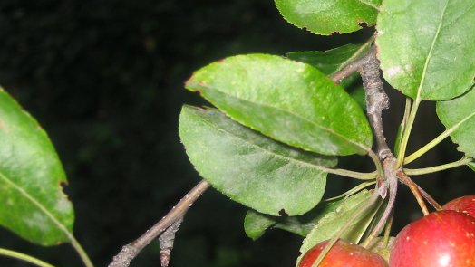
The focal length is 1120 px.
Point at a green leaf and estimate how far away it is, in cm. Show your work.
Location: (285, 103)
Opposite edges: (197, 71), (371, 136)
Size in pixels = sqrt((371 - 197)^2 + (136 - 71)^2) = 186 px
Real size: about 4.8 cm
Depth = focal length * real size / size in pixels = 1120 * 4.8 / 186 = 28.9 cm
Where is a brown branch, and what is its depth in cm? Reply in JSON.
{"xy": [152, 233], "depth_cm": 31.7}
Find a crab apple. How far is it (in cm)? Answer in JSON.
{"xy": [445, 265], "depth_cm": 30.2}
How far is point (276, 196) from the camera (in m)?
0.320
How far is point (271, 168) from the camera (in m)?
0.319
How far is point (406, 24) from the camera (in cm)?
30.7
